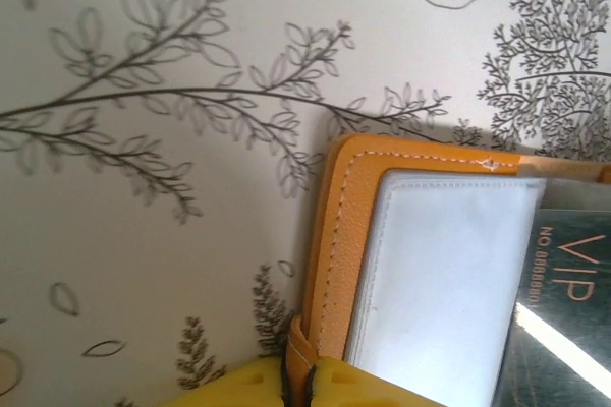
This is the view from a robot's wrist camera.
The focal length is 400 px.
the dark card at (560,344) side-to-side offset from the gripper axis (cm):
7.9 right
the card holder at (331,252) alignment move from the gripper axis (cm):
0.7 right, 3.1 up
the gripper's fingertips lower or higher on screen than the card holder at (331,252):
lower
